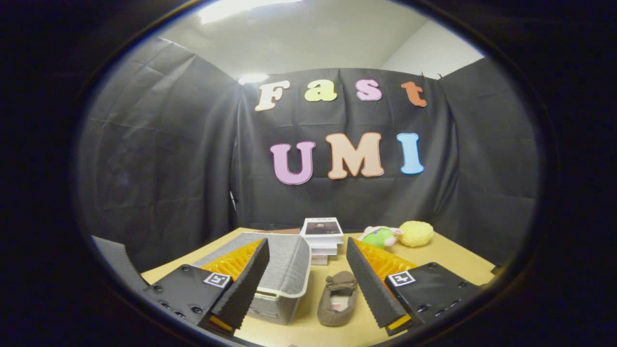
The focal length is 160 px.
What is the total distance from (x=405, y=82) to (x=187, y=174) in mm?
1821

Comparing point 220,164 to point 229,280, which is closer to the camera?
point 229,280

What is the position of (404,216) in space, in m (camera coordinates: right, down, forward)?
(0.609, 0.276, 0.895)

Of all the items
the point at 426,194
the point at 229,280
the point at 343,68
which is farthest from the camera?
the point at 343,68

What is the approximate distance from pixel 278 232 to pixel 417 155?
1.018 metres

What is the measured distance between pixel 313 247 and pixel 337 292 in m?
0.244

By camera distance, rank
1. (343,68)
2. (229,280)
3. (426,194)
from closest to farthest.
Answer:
(229,280) < (426,194) < (343,68)

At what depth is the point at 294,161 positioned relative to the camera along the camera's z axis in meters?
1.059

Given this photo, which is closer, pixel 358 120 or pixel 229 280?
pixel 229 280

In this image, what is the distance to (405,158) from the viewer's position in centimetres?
92.2

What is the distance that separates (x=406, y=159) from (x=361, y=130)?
377 millimetres

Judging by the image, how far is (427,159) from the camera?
0.885 metres

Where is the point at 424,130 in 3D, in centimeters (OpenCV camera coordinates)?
(81.9, -41.1, 89.2)

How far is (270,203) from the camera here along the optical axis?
3.514ft

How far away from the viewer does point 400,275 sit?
64mm

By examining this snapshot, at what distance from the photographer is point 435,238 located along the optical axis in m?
0.502

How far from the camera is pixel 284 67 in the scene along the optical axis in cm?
115.2

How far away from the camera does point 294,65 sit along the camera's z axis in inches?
44.99

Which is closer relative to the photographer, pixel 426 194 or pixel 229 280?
pixel 229 280

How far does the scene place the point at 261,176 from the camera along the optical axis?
1.093 metres

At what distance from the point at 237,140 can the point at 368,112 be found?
3.336 ft

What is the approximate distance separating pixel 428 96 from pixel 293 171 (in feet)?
4.427

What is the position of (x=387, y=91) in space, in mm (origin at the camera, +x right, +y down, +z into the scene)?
(582, -786, 948)
